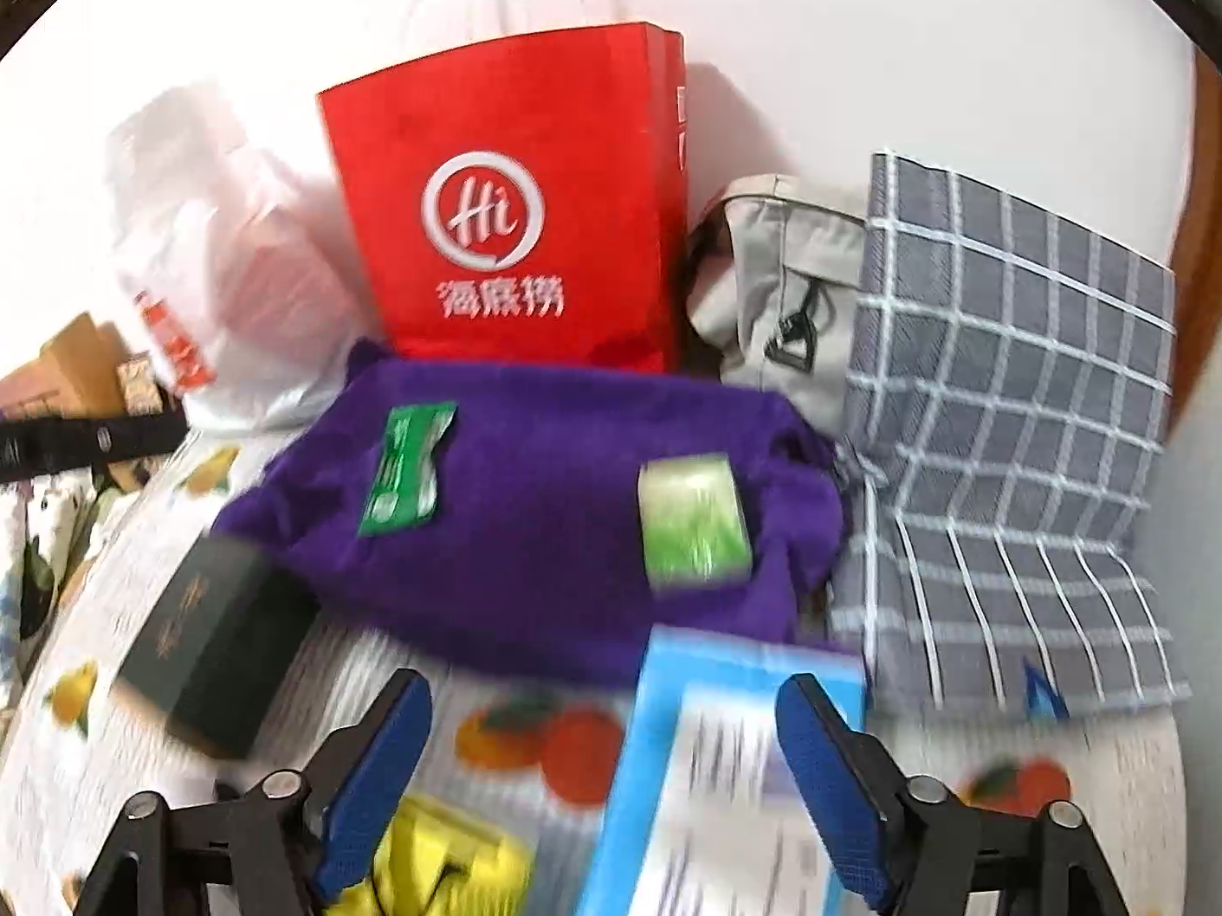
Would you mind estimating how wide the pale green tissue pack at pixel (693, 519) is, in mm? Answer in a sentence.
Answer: To grasp the pale green tissue pack at pixel (693, 519), the gripper must open about 55 millimetres.
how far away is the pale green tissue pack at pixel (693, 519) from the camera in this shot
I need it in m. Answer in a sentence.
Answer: From the lens, the pale green tissue pack at pixel (693, 519) is about 0.278 metres away.
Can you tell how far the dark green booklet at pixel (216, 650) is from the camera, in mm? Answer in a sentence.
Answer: From the viewpoint of this photo, the dark green booklet at pixel (216, 650) is 211 millimetres away.
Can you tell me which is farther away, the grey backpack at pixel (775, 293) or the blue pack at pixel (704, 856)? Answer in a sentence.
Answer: When the grey backpack at pixel (775, 293) and the blue pack at pixel (704, 856) are compared by camera distance, the farther is the grey backpack.
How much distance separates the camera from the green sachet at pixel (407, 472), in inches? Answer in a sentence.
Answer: The estimated depth of the green sachet at pixel (407, 472) from the camera is 13.7 inches.
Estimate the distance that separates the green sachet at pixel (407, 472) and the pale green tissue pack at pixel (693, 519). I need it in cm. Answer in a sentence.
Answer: The 3D distance between the green sachet at pixel (407, 472) and the pale green tissue pack at pixel (693, 519) comes to 19.8 centimetres.
